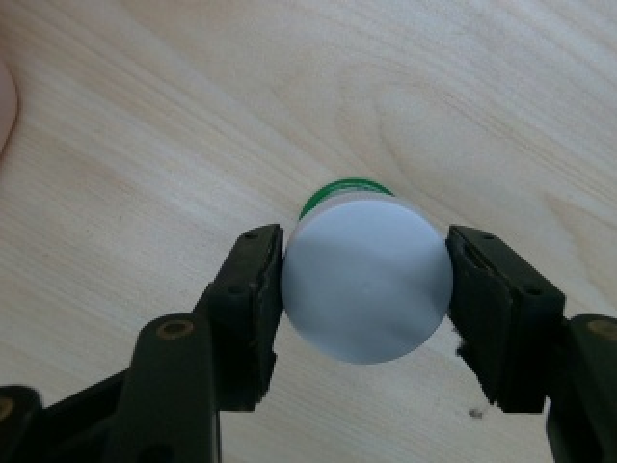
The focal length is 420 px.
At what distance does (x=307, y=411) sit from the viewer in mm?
167

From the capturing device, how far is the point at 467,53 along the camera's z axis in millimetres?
135

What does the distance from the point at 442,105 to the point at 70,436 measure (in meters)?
0.132

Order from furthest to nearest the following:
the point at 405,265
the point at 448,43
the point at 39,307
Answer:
the point at 39,307
the point at 448,43
the point at 405,265

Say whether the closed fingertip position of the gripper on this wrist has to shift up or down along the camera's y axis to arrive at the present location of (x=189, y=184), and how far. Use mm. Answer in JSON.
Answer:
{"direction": "up", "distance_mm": 23}

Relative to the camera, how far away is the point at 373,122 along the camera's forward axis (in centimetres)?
14.1

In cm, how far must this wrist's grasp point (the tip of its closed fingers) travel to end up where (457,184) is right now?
5.5

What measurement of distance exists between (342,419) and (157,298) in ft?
0.283

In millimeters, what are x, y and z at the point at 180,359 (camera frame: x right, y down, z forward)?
(-19, 19, 62)

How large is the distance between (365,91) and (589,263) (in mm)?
103

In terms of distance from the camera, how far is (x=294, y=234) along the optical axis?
9.0cm

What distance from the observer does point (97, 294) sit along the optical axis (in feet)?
0.522

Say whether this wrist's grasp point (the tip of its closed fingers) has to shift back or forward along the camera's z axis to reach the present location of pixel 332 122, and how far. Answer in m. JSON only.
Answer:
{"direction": "forward", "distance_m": 0.030}

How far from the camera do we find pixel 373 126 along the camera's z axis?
0.464ft

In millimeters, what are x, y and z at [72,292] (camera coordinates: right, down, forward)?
(-88, 23, 159)

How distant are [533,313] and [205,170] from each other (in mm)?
114

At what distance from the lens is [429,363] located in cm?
16.0

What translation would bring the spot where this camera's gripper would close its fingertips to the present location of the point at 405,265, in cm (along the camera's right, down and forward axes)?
(0.7, 0.1, -2.4)

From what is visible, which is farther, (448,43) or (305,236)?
(448,43)

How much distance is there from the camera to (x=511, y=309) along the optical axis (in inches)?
2.69

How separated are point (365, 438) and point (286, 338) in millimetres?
54

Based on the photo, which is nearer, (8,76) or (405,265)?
(405,265)

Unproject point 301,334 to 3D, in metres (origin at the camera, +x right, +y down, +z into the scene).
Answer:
(-0.001, 0.023, 0.092)

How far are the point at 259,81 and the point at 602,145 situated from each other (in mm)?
119

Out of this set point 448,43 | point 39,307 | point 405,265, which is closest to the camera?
point 405,265

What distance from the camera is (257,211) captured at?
0.491ft
